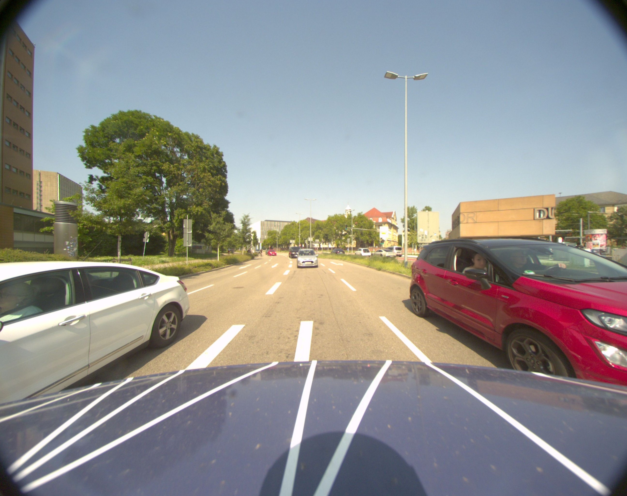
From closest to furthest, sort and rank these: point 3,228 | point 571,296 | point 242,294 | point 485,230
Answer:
point 571,296 < point 242,294 < point 3,228 < point 485,230

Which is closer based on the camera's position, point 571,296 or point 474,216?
point 571,296

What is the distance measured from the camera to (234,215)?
116 feet

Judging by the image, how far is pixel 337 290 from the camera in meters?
8.48

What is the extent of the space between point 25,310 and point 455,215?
143 feet

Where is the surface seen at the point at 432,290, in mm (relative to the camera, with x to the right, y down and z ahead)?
(2145, 735, 3999)

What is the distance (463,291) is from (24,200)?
62.0 metres

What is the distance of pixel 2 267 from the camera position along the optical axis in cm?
1030

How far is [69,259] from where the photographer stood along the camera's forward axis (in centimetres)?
1302

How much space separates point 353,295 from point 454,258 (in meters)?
4.27

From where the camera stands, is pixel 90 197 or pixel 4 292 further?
pixel 90 197

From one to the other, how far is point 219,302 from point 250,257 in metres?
27.1

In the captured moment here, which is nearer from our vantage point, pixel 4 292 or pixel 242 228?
pixel 4 292

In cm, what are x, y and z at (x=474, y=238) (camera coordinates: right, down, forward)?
(2313, -177, 3186)

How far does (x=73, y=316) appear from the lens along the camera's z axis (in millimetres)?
2338

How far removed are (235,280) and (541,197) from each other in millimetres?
34901

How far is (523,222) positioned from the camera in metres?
26.7

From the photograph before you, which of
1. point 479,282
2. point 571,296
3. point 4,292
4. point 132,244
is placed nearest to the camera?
point 4,292

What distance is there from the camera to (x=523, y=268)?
336 cm

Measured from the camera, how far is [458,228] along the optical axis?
3326 cm

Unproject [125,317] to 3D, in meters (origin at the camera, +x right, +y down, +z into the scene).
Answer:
(-2.45, 0.87, 2.85)

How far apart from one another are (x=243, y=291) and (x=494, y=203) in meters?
32.8

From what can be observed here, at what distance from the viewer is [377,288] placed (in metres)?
8.85
